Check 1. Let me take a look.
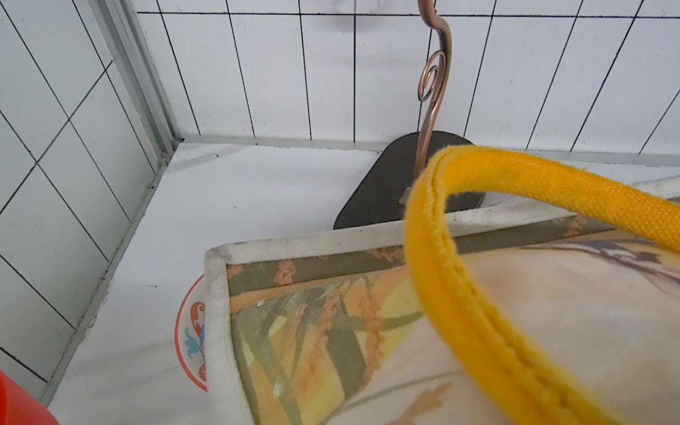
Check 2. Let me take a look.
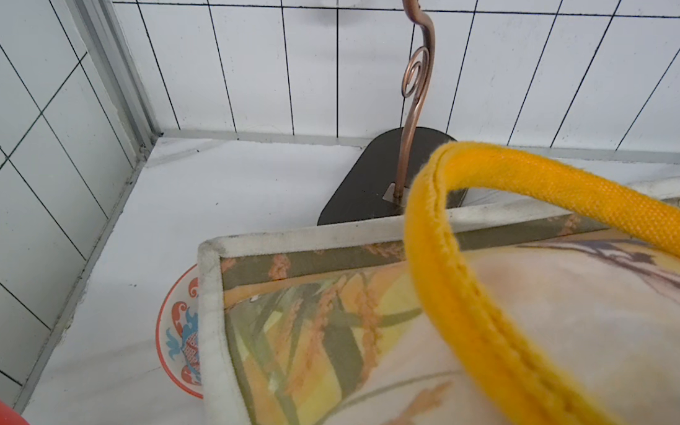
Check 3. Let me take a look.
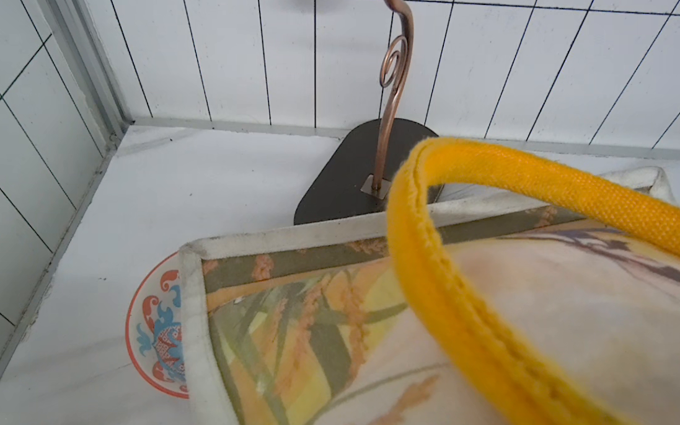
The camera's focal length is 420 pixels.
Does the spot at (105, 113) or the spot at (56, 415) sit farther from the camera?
spot at (105, 113)

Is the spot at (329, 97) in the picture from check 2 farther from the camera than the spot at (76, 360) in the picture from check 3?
Yes

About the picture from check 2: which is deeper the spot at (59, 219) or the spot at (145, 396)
spot at (59, 219)

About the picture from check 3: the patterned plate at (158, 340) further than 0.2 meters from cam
Yes

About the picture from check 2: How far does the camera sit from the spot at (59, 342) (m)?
0.34

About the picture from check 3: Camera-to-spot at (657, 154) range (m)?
0.52

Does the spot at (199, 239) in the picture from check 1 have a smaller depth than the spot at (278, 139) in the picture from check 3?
Yes

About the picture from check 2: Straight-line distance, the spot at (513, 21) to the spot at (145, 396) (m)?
0.46

